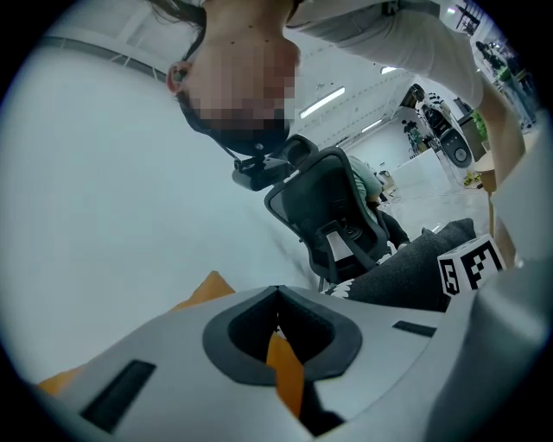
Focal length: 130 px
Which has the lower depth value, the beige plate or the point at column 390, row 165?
There isn't a beige plate in this view.

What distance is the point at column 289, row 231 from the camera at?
139.2 cm

